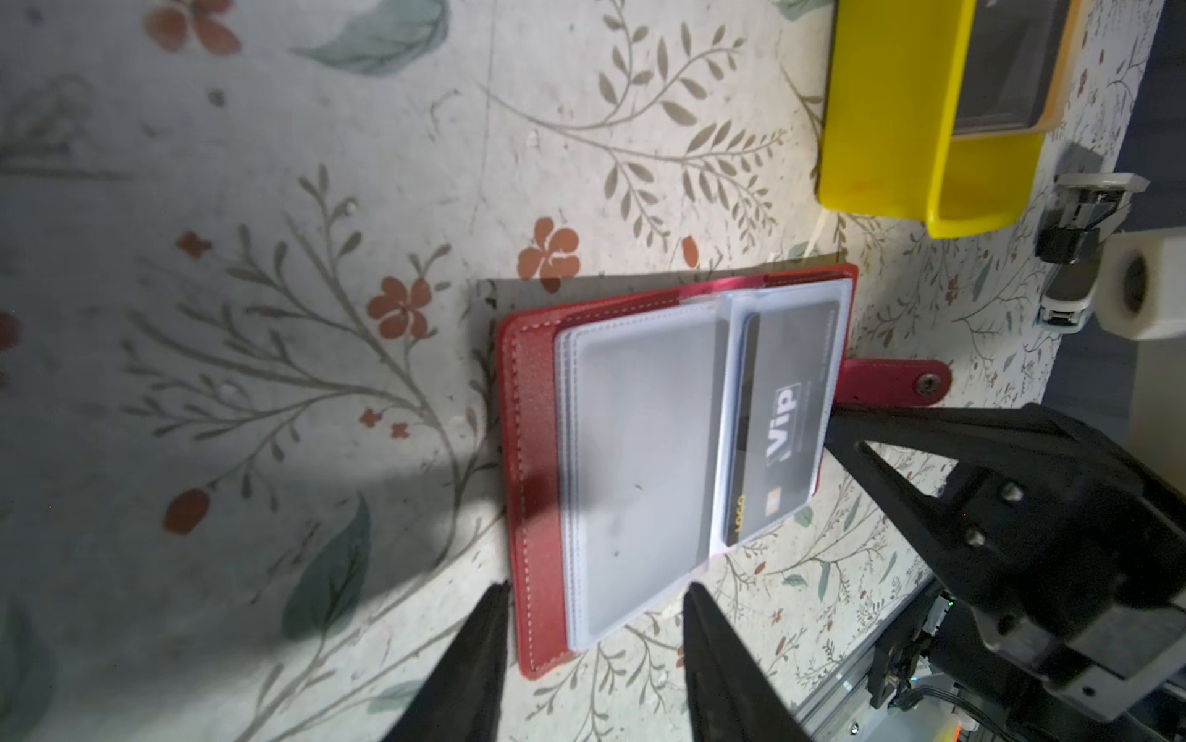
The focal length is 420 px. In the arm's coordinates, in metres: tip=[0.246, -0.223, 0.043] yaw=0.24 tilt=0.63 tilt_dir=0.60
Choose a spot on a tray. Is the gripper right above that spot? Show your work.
Tray: pixel (885, 116)
Spot straight below the gripper: (551, 558)
Gap right in the picture ≈ 0.111 m
Gap up in the picture ≈ 0.111 m
Picture right, in the arm's axes = (cos(yaw), sin(yaw)) = (cos(0.24), sin(0.24)) = (0.971, 0.238)
Picture up, in the arm's axes = (-sin(yaw), cos(yaw)) = (-0.238, 0.971)
Move = gap right × picture right + gap up × picture up = 0.111 × (0.971, 0.238) + 0.111 × (-0.238, 0.971) = (0.081, 0.134) m
Target = tip + move = (0.246, -0.223) + (0.081, 0.134) = (0.327, -0.089) m
Distance to move = √(0.081² + 0.134²) = 0.157 m
Lined up (within 0.02 m)? 0.157 ≥ 0.02, so no
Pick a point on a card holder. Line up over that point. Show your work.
Card holder: pixel (534, 449)
Spot straight below the gripper: (551, 558)
Gap right in the picture ≈ -0.004 m
Gap up in the picture ≈ 0.031 m
Picture right, in the arm's axes = (cos(yaw), sin(yaw)) = (cos(0.24), sin(0.24)) = (0.971, 0.238)
Picture up, in the arm's axes = (-sin(yaw), cos(yaw)) = (-0.238, 0.971)
Move = gap right × picture right + gap up × picture up = -0.004 × (0.971, 0.238) + 0.031 × (-0.238, 0.971) = (-0.011, 0.029) m
Target = tip + move = (0.246, -0.223) + (-0.011, 0.029) = (0.235, -0.194) m
Distance to move = √((-0.011)² + 0.029²) = 0.031 m
Lined up before moving (within 0.02 m)? 0.031 ≥ 0.02, so no
